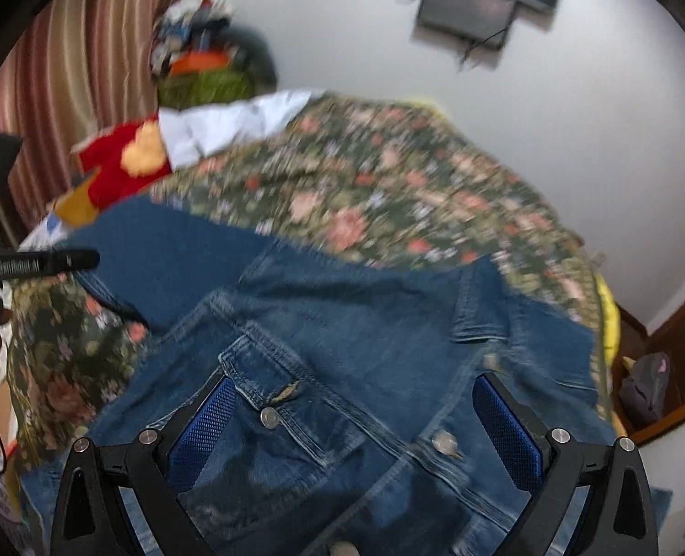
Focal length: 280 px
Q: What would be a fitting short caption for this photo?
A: Robot gripper over a denim jacket on a bed
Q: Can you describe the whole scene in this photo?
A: A blue denim jacket is spread out on a bed with a dark, floral-patterned cover, and two black gripper fingers with blue pads reach in from the bottom. Behind it are a white cloth, a red plush-looking item and a pile of colorful things near a curtain. A plain pale wall with a dark device mounted on it fills the background.
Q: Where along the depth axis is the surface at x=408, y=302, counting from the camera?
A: ~25.3 centimetres
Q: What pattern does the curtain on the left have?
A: Vertical stripes
